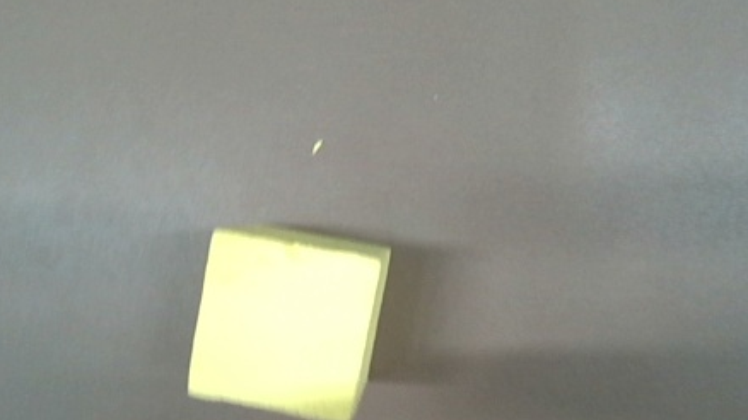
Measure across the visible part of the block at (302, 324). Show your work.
Physical size: about 6.1 cm
Edges: (200, 305), (373, 338)
Size in the image = sqrt((373 - 200)^2 + (338 - 305)^2) = 176 px
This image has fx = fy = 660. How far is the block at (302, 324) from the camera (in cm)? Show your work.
Distance = focal length * physical size / size in the image = 660 * 6.1 / 176 = 22.9 cm
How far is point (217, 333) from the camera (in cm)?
23.0
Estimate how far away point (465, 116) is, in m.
0.278
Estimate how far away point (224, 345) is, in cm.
23.0
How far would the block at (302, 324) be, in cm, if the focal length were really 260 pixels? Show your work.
Distance = focal length * physical size / size in the image = 260 * 6.1 / 176 = 9.0 cm
